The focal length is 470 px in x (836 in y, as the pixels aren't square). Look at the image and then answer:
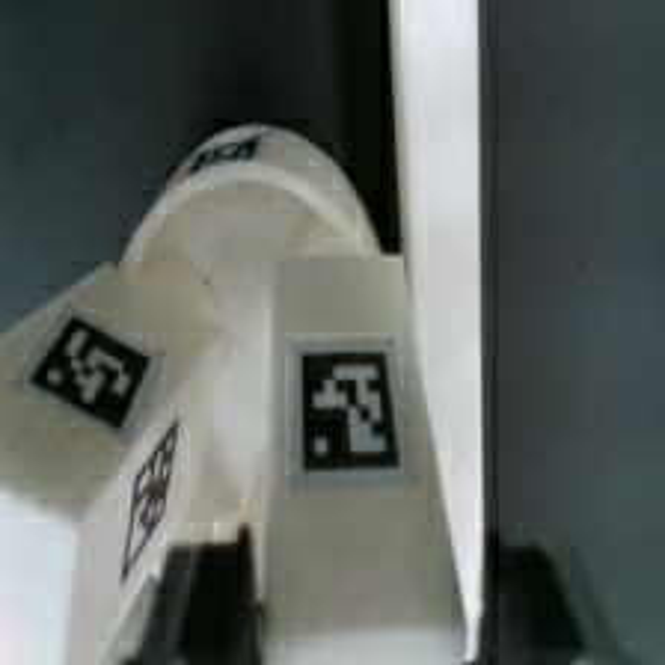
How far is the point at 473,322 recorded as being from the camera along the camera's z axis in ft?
0.468

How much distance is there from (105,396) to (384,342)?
0.064m

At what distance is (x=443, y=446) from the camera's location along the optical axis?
154mm

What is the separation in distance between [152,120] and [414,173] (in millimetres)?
89

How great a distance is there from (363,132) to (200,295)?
2.47 inches

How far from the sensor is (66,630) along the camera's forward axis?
0.299 feet

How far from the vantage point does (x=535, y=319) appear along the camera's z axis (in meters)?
0.177

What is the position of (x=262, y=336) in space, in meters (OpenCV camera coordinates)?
(-0.027, 0.002, 0.166)

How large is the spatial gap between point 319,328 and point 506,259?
0.332ft

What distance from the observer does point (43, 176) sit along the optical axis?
6.36 inches

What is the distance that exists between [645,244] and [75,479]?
18.4cm

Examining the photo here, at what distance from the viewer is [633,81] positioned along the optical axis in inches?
6.17

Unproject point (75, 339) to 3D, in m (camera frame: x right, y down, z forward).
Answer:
(-0.063, 0.002, 0.113)

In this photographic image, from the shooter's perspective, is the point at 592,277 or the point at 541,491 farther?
the point at 541,491

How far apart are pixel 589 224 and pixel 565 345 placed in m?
0.027

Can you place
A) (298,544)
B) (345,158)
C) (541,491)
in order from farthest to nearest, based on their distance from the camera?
(541,491), (345,158), (298,544)

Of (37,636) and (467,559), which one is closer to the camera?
(37,636)

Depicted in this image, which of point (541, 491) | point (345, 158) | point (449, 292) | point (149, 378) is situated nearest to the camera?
point (149, 378)

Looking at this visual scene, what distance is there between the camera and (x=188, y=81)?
0.155 metres

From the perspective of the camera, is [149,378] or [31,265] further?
[31,265]

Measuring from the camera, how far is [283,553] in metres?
0.071

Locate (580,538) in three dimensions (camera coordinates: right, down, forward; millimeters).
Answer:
(105, 51, 203)

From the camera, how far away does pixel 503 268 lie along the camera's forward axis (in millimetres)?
172
